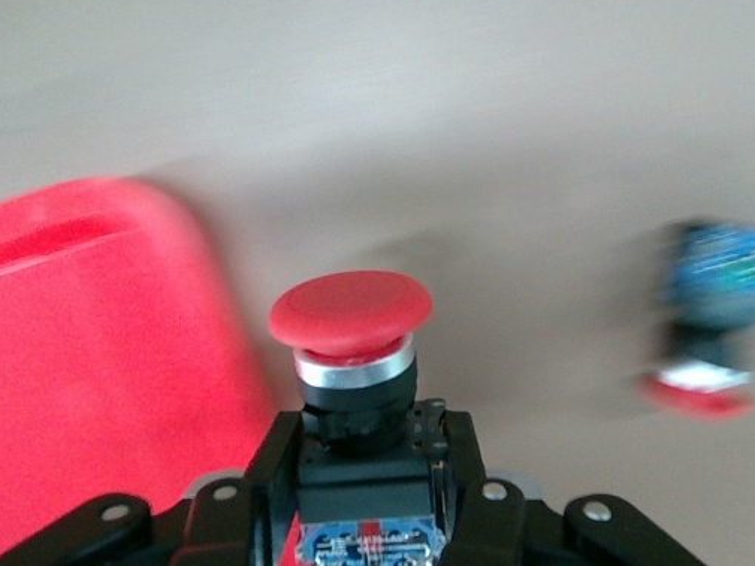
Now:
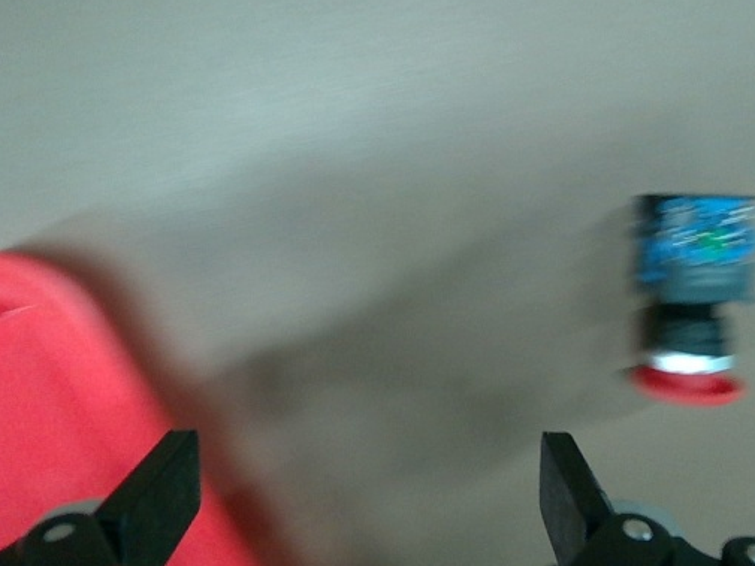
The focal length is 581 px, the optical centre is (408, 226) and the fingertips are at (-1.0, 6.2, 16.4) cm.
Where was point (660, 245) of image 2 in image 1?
[682, 270]
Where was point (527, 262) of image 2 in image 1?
[561, 266]
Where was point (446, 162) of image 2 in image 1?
[506, 164]
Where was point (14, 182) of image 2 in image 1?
[131, 124]
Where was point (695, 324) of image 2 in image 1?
[702, 346]
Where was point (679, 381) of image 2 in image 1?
[679, 394]
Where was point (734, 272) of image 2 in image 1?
[746, 304]
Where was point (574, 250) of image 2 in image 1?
[606, 262]
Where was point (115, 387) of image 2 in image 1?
[182, 318]
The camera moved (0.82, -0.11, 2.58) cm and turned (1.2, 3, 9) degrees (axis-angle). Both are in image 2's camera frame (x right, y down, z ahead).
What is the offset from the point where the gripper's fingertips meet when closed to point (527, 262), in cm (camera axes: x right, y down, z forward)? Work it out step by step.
In image 1: (561, 266)
Lens distortion: small
Without the rotation = (561, 266) rotated by (-1.2, -3, -9) degrees = (534, 256)
Disparity in x = 534 − 527 = 7 px, too small to triangulate
Depth ≈ 22.9 cm
Right of the camera = (x − centre x) × depth ÷ focal length = (527 − 408) × 22.9 ÷ 581 = 4.7 cm
Down from the camera = (y − centre y) × depth ÷ focal length = (262 − 226) × 22.9 ÷ 581 = 1.4 cm
From the fingertips = (right, down, depth) − fingertips = (4.7, 1.4, 22.9) − (-1.0, 6.2, 16.4) = (5.7, -4.8, 6.5) cm
Would closing now pinch that exact spot? no
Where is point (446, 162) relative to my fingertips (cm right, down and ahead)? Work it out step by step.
In image 1: (506, 164)
Lens distortion: small, but there's too little parallax to triangulate reliably
Depth ≈ 22.1 cm
Right of the camera = (x − centre x) × depth ÷ focal length = (446 − 408) × 22.1 ÷ 581 = 1.4 cm
Down from the camera = (y − centre y) × depth ÷ focal length = (162 − 226) × 22.1 ÷ 581 = -2.4 cm
From the fingertips = (right, down, depth) − fingertips = (1.4, -2.4, 22.1) − (-1.0, 6.2, 16.4) = (2.4, -8.6, 5.7) cm
Would closing now pinch that exact spot? no
